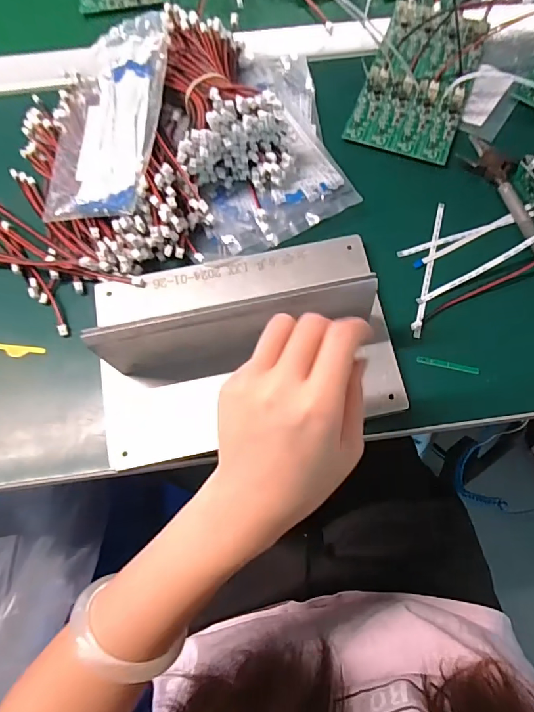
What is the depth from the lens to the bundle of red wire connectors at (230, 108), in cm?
32.9
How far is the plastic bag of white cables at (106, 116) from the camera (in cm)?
32.5
